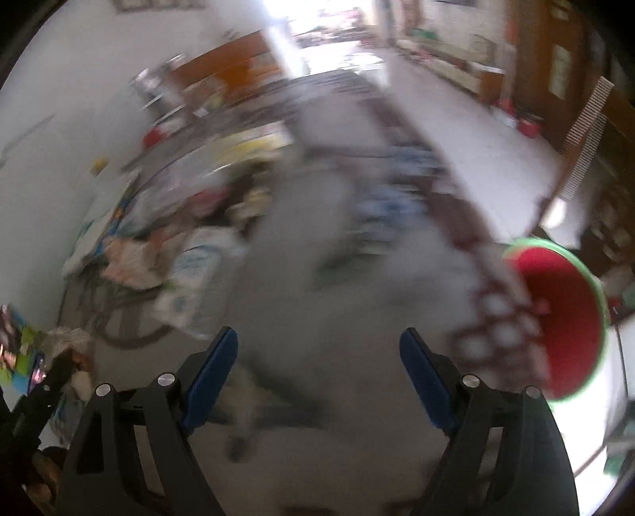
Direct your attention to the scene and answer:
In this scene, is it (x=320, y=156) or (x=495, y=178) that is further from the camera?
(x=495, y=178)

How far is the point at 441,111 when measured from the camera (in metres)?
1.558

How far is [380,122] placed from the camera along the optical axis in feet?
1.069

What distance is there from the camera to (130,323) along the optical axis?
0.850 ft

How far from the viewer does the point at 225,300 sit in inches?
9.31

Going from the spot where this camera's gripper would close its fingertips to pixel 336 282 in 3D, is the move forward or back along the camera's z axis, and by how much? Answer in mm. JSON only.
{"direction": "forward", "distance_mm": 88}

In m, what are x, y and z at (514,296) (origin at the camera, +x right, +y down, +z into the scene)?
(0.174, 0.025, 0.164)

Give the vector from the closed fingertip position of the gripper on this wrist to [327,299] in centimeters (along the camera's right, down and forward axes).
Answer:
(0.7, -0.9, 8.2)

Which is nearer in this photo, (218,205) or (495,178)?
(218,205)

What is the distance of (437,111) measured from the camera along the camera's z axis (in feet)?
5.139

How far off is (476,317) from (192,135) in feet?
2.277

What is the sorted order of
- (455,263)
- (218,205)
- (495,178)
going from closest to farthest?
1. (455,263)
2. (218,205)
3. (495,178)

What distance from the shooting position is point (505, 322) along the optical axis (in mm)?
157

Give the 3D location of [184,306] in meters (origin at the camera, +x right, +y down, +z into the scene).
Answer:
(-0.122, 0.035, 0.197)

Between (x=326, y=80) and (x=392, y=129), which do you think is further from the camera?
(x=326, y=80)

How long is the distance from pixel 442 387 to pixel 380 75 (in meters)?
3.198

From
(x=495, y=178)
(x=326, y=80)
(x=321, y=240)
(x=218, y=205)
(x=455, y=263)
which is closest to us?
(x=455, y=263)

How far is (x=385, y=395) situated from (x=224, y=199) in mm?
286

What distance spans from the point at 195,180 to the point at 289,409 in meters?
0.265

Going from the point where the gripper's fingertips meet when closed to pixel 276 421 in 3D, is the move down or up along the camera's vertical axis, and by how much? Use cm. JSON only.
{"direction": "down", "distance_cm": 8.9}

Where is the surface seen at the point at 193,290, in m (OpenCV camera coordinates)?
(-0.114, 0.021, 0.202)

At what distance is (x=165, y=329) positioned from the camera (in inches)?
9.39

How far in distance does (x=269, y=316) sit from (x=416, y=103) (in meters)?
2.300

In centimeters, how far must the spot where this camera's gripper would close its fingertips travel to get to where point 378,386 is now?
7.9

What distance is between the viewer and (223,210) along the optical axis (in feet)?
1.007

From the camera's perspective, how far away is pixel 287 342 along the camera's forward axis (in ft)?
0.658

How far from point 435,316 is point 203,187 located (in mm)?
286
